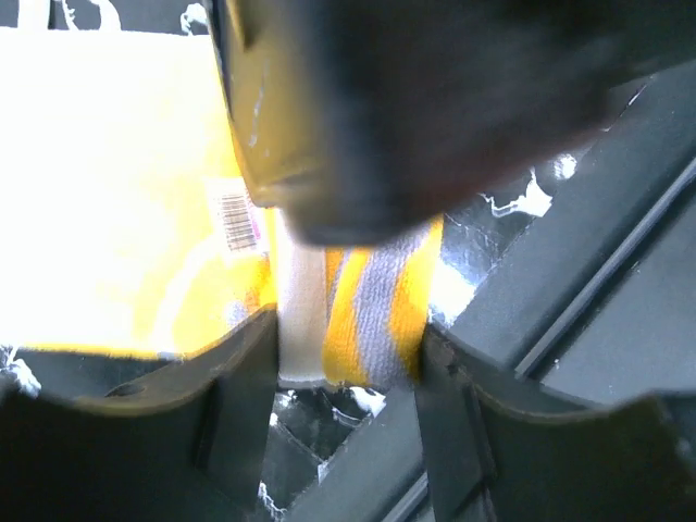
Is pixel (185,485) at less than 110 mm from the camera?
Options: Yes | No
Yes

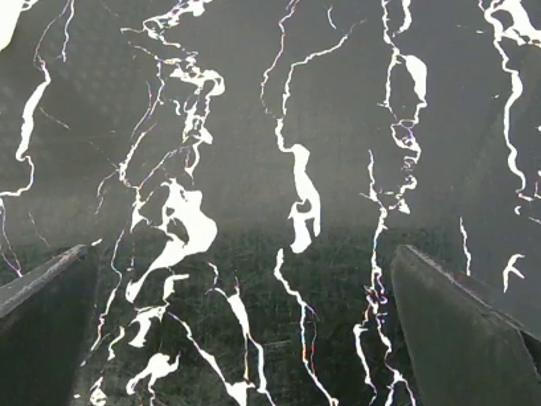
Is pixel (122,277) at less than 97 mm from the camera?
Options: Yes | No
No

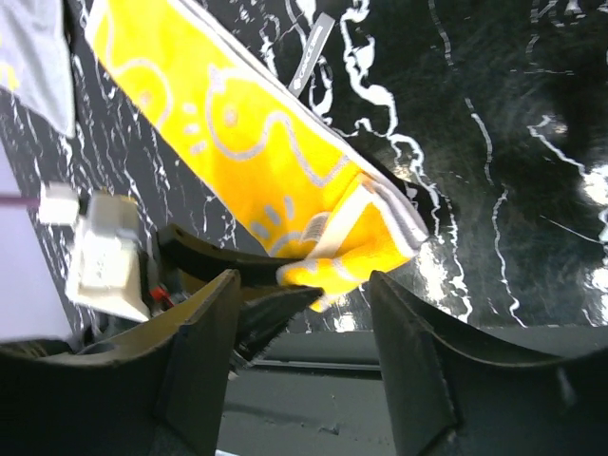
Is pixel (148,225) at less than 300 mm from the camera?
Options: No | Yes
No

